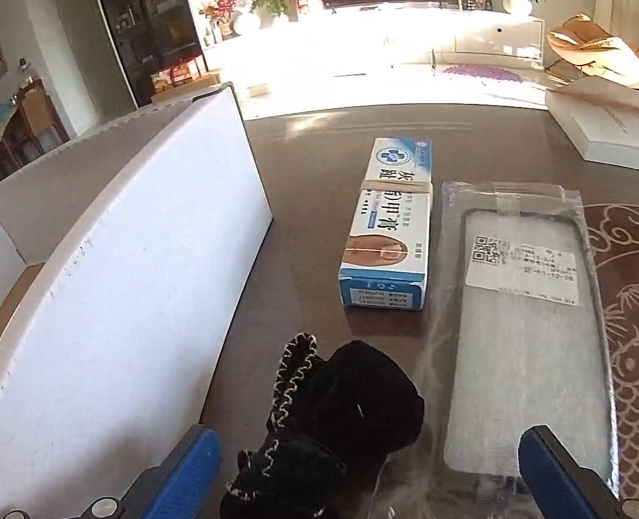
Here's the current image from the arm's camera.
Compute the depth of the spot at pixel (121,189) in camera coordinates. ~5.0 in
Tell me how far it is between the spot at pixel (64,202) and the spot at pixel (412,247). ~11.0 in
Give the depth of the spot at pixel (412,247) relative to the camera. ~7.2 in
